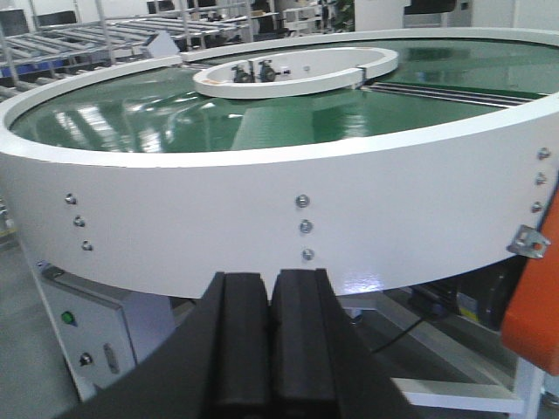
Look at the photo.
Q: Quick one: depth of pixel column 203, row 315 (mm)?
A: 103mm
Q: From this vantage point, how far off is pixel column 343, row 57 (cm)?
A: 153.5cm
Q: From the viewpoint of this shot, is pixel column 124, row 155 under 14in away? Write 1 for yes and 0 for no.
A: 0
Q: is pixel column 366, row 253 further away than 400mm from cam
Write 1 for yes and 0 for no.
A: 1
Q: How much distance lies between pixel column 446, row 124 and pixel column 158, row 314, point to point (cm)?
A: 76.2cm
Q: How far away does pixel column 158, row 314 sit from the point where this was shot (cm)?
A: 102.4cm
